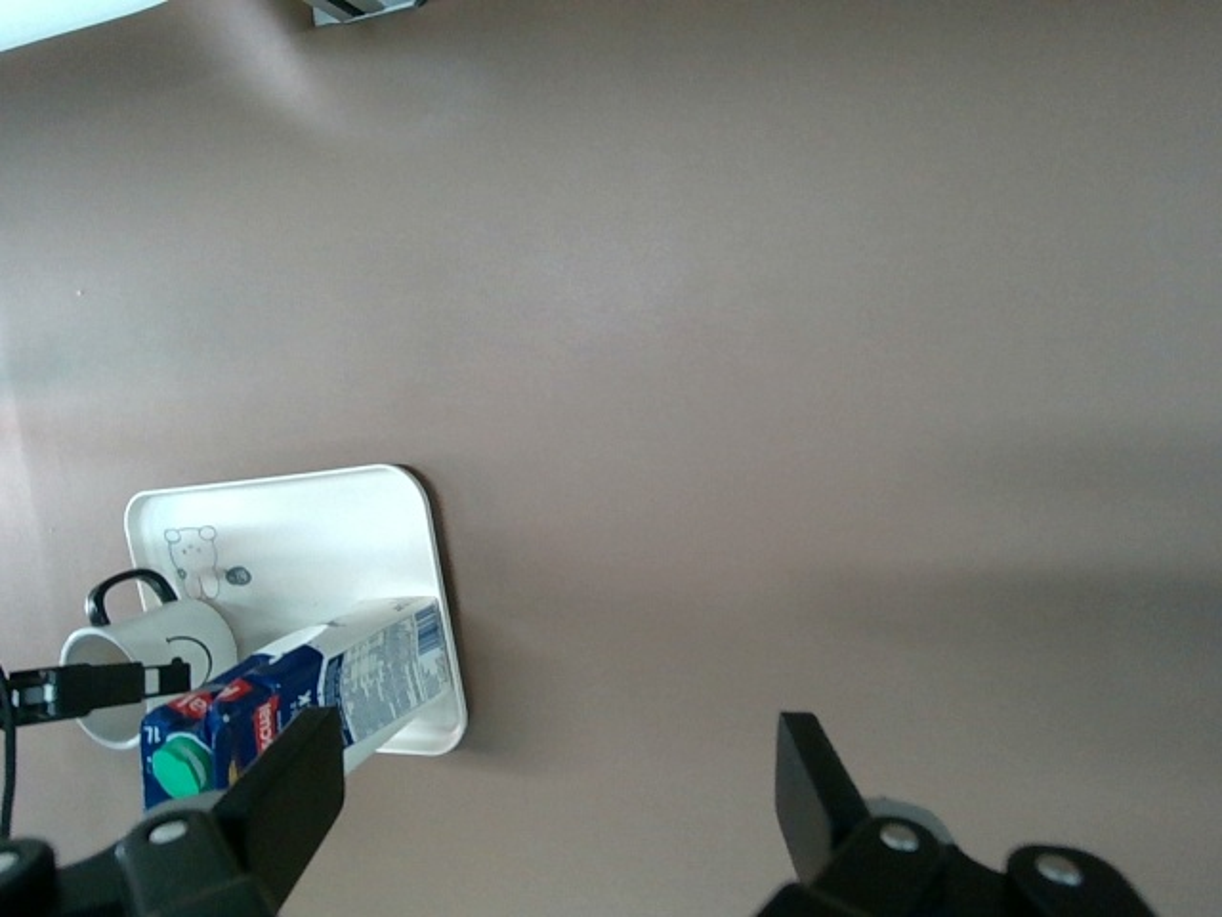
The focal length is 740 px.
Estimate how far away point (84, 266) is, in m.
0.60
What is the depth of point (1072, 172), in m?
0.36
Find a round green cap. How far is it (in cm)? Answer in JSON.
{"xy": [180, 763], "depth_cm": 36.4}
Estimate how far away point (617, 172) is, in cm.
44.1
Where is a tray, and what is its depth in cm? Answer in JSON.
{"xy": [281, 553], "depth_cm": 57.9}
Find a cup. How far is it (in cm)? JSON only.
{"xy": [184, 629], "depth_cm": 58.2}
